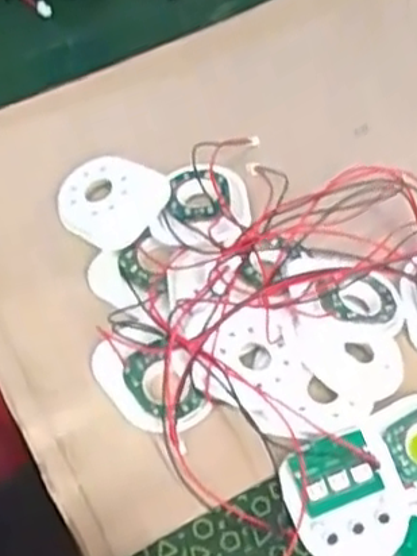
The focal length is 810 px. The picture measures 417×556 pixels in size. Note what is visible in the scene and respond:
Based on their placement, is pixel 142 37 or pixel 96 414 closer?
pixel 96 414

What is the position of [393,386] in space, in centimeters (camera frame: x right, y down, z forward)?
(8.5, 5.0, 36.7)

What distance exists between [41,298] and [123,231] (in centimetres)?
5.4

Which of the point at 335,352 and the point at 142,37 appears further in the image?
the point at 142,37

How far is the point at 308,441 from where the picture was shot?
0.35 metres

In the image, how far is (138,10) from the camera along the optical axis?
49.5 cm

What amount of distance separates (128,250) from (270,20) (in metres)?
0.17

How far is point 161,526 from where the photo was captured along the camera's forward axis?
13.72 inches

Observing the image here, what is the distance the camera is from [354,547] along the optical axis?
33.3cm

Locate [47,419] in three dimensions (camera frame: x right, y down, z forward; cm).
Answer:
(-7.4, 6.6, 38.1)

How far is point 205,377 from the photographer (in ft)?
1.16

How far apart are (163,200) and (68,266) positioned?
0.192 feet

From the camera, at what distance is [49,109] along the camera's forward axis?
470 millimetres

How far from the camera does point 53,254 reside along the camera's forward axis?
0.42 metres

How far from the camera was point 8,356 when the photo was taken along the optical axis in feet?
1.35

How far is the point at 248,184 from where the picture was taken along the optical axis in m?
0.42

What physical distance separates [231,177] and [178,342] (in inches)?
4.58

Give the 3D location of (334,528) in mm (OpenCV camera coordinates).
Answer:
(53, 107, 336)

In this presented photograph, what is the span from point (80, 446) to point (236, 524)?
79 mm

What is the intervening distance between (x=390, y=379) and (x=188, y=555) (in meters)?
0.12
